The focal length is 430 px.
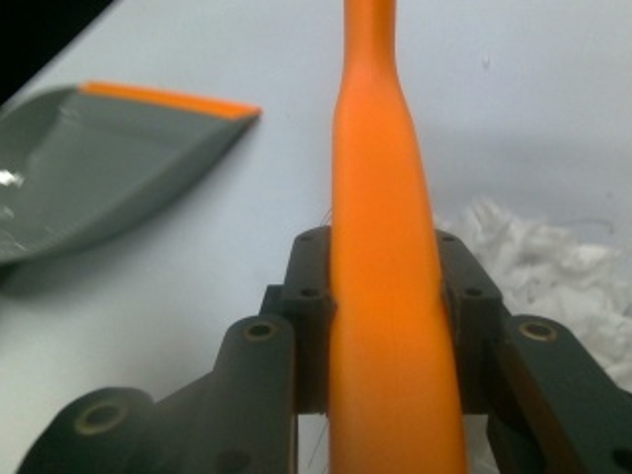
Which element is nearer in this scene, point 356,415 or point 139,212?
point 356,415

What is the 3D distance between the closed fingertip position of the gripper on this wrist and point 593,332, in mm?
79

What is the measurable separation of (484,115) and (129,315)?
190 mm

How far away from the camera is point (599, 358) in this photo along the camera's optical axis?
0.413 feet

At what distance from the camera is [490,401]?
0.243 ft

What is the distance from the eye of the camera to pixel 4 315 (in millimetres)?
233

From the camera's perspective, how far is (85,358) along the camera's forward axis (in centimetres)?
19.9

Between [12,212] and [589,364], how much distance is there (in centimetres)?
31.2

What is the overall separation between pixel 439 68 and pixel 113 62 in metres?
0.27

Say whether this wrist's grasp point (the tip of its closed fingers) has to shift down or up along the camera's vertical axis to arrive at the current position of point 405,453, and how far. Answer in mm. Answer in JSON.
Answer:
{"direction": "down", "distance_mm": 25}

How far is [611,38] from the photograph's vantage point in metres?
0.19

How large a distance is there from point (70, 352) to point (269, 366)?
0.18m

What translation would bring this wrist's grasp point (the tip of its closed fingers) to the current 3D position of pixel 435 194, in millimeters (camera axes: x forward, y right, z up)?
(69, 37, 27)

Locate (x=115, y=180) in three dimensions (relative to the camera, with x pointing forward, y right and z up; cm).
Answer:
(26.1, -11.9, 3.4)

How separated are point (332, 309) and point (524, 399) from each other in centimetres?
3.7

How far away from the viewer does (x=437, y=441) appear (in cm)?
6.7

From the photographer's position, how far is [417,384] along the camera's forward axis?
0.236 feet

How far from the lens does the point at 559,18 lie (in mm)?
212

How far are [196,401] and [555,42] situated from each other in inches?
8.97

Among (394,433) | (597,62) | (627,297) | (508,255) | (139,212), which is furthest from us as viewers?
(139,212)

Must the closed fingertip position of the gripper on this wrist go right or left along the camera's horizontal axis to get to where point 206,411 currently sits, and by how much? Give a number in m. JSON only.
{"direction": "left", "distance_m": 0.028}

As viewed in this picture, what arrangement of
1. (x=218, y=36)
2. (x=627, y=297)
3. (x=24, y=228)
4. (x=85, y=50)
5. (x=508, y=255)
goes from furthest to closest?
(x=85, y=50) > (x=218, y=36) > (x=24, y=228) > (x=508, y=255) > (x=627, y=297)

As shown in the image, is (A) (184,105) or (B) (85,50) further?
(B) (85,50)

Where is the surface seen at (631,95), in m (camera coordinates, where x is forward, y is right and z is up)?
(0.174, 0.134, 0.060)

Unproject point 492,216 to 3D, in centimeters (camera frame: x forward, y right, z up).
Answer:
(16.6, 7.0, 0.8)

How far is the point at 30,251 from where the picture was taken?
0.21 m

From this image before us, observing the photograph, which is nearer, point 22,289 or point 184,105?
point 22,289
